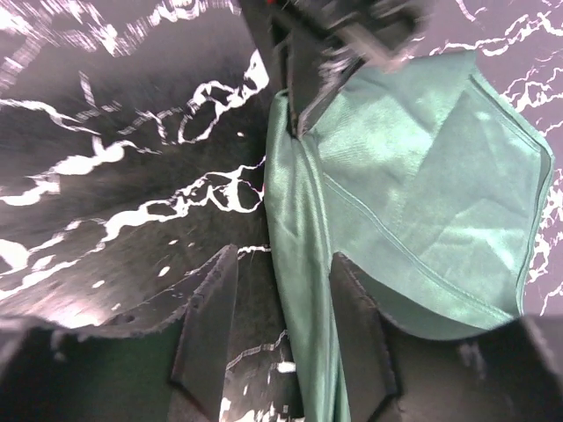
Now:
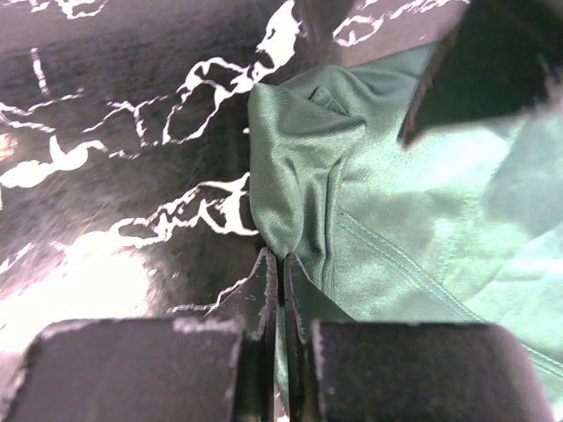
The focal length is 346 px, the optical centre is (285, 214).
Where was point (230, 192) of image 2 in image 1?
[230, 180]
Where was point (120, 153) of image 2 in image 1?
[147, 150]
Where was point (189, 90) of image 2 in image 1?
[197, 105]
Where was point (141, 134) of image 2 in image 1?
[163, 136]
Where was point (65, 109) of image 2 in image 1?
[105, 117]
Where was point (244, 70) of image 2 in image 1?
[236, 91]
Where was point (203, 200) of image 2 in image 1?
[210, 186]
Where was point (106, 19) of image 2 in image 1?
[136, 54]
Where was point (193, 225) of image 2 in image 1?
[203, 205]
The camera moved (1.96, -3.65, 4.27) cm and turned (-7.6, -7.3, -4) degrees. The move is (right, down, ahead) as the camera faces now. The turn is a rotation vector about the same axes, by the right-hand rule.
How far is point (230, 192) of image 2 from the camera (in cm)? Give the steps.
Same point in image 1: (230, 180)
Lens distortion: small
With the camera's turn undone = (230, 180) rotated by (7.6, 7.3, 4) degrees = (278, 131)
Shift in y = 131 - 192 = -61 px
Pixels from centre = 131 - 214 = -83 px
Depth = (focal length × move down - pixels from centre × move ahead) / shift = (346 × (-3.65) - (-83) × 4.27) / (-61) = (-1262.9 - (-354.41)) / (-61) = -908.49 / (-61) = 14.9 cm
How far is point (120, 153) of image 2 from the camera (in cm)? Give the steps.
Same point in image 1: (147, 150)
Lens distortion: small
With the camera's turn undone = (147, 150) rotated by (7.6, 7.3, 4) degrees = (198, 97)
Shift in x = 198 - 120 = 78 px
Pixels from centre = 198 - 285 = -87 px
Depth = (focal length × move right - pixels from centre × move ahead) / shift = (346 × 1.96 - (-87) × 4.27) / 78 = (678.16 - (-371.49)) / 78 = 1049.65 / 78 = 13.5 cm
